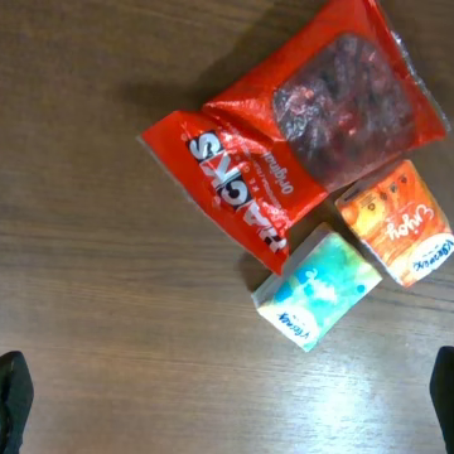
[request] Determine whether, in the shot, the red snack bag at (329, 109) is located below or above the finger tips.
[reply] above
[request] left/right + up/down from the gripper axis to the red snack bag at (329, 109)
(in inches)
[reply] right: 2.2 in, up: 1.2 in
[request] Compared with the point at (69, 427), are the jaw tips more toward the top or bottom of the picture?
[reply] top
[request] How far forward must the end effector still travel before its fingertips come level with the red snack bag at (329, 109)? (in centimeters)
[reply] 16.9 cm
